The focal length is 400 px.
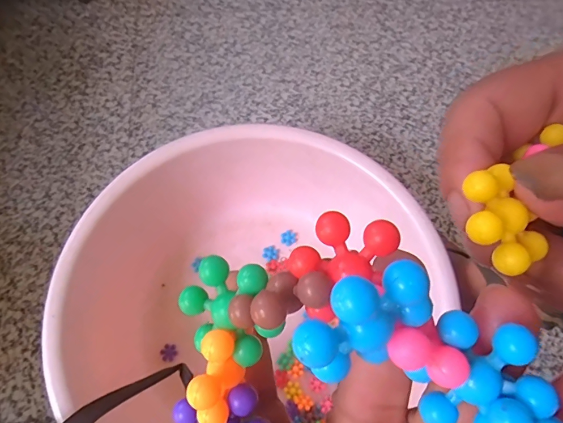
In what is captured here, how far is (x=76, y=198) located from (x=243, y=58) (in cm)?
45.0

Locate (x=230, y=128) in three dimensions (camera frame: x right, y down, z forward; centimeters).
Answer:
(-7.4, -12.1, 57.9)

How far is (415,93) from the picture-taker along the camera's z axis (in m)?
0.845

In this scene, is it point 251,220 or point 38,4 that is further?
point 38,4

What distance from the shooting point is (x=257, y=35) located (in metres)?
0.899

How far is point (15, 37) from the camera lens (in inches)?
34.68

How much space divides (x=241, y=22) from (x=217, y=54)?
11.3 cm

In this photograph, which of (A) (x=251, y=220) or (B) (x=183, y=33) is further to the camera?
(B) (x=183, y=33)

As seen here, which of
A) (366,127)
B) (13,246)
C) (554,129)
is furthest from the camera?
(366,127)

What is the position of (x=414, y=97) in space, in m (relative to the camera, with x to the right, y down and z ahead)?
(0.281, -0.240, 0.841)

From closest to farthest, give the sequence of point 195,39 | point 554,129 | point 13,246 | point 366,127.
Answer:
point 554,129 < point 13,246 < point 366,127 < point 195,39

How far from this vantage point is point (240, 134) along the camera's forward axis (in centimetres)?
58.2

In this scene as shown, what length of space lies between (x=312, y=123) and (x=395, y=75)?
0.746ft

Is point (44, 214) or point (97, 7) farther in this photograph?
point (97, 7)

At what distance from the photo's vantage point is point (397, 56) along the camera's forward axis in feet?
2.931

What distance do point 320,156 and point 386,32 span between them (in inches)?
19.95

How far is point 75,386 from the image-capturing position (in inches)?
17.64

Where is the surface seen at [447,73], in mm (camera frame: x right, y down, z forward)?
(364, -303, 875)

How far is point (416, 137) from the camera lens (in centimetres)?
79.9

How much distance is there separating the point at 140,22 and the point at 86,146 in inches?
13.26

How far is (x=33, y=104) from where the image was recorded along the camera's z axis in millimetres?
805

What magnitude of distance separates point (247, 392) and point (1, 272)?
735 mm

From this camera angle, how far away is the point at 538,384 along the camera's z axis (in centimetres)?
7.5
